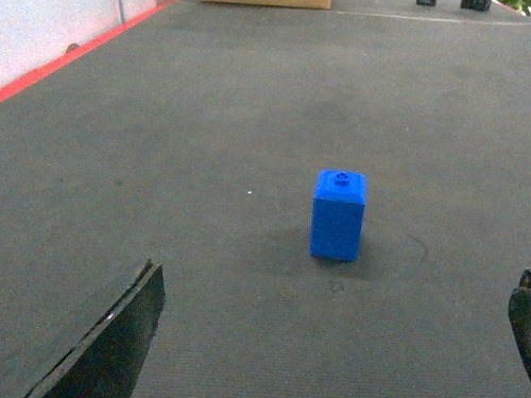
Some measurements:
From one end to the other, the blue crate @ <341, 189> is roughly 82 mm.
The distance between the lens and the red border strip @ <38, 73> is 810 mm.
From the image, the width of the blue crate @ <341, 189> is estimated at 44 mm.
